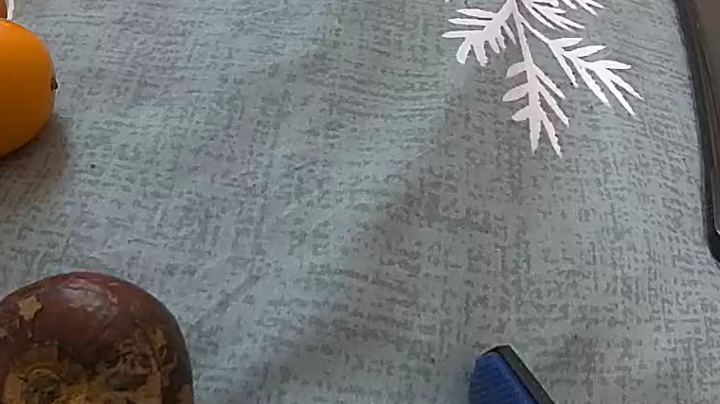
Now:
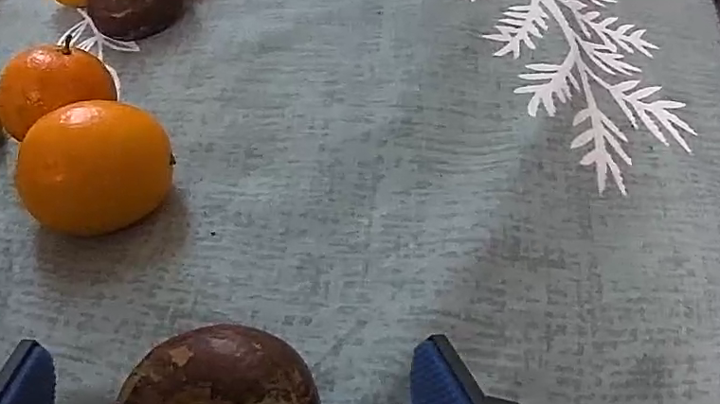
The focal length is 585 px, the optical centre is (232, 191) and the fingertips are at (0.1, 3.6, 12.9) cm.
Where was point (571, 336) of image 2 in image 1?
[493, 310]
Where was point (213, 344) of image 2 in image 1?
[66, 296]
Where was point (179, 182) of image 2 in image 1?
[62, 109]
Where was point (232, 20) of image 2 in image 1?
out of view
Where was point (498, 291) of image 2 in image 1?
[413, 254]
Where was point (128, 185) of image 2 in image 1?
[4, 110]
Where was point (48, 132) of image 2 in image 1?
out of view
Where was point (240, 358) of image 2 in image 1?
[92, 314]
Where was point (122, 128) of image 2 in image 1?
[2, 46]
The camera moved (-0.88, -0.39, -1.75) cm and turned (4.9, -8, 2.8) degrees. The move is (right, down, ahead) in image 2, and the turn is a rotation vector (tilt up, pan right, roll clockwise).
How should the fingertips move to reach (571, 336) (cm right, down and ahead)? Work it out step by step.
Match in image 1: (493, 310)
Lens distortion: too large to triangulate
Depth ≈ 12.2 cm
Right of the camera ≈ 8.3 cm
Down from the camera ≈ 3.5 cm
From the fingertips = (right, down, depth) - fingertips = (8.3, 3.5, 12.2) - (0.1, 3.6, 12.9) = (8.2, -0.1, -0.7) cm
Would closing now pinch that exact spot? no
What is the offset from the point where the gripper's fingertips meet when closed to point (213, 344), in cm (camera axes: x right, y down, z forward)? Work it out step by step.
Match in image 1: (66, 296)
Lens distortion: too large to triangulate
Depth ≈ 11.1 cm
Right of the camera = (x - centre x) × depth / focal length = (213 - 232) × 11.1 / 585 = -0.4 cm
Down from the camera = (y - centre y) × depth / focal length = (344 - 191) × 11.1 / 585 = 2.9 cm
From the fingertips = (right, down, depth) - fingertips = (-0.4, 2.9, 11.1) - (0.1, 3.6, 12.9) = (-0.5, -0.7, -1.8) cm
Would closing now pinch that exact spot? maybe
